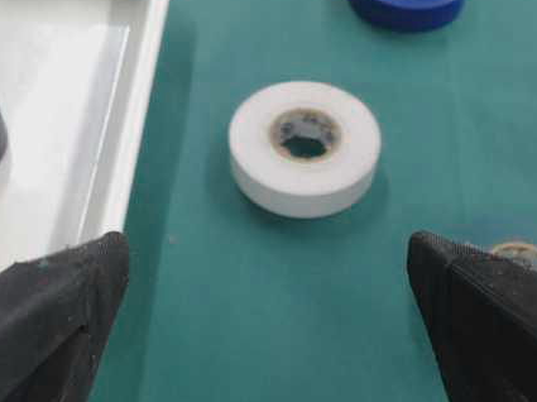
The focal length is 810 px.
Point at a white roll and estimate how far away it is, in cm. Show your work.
Position in the image: (305, 142)
Edges: (230, 150), (379, 150)
Span in the image = 379 - 230 = 149 px
Physical span ≈ 7.3 cm
Distance = focal length × physical span / span in the image = 810 × 7.3 / 149 = 39.7 cm
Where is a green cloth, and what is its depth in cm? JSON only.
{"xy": [268, 363], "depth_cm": 35.0}
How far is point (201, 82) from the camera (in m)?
0.45
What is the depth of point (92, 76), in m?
0.45
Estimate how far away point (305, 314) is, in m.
0.36
